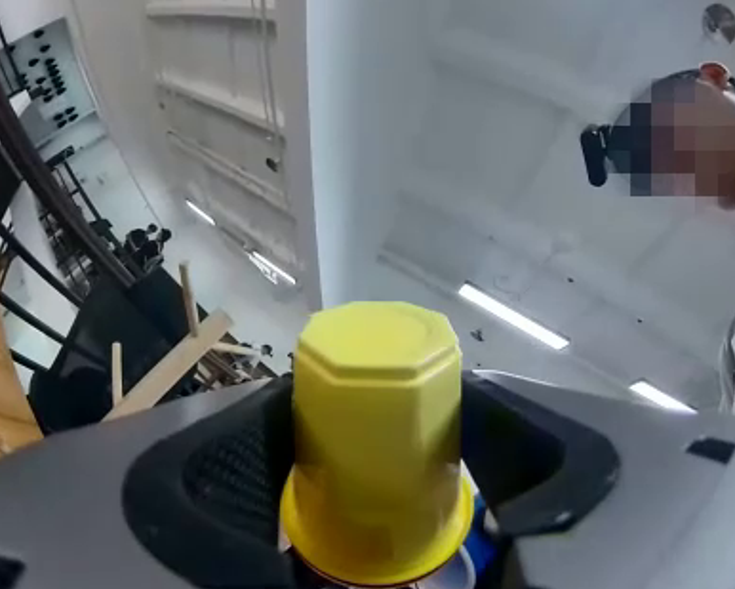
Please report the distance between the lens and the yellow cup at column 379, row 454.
About 7.9 cm.
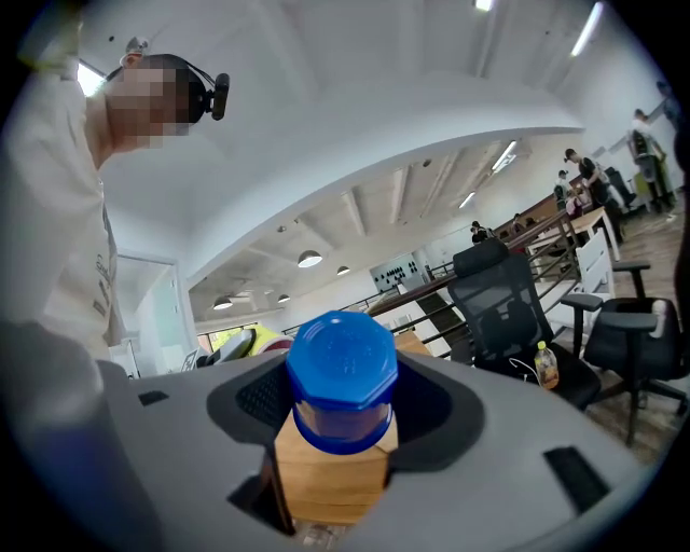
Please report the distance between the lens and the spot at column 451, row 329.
About 114.8 cm.
